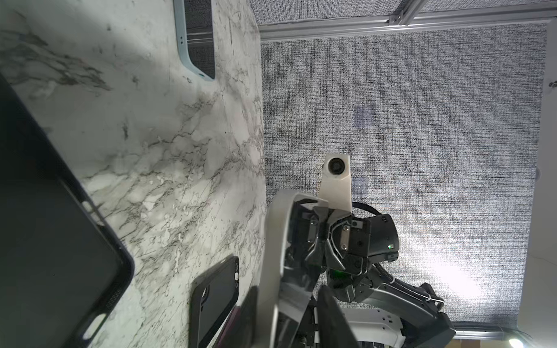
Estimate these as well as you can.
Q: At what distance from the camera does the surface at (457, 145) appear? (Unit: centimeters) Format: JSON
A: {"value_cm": 68.2}
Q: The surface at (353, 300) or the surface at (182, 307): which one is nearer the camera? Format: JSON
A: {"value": "surface at (182, 307)"}
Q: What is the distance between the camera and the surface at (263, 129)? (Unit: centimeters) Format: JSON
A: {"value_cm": 68.8}
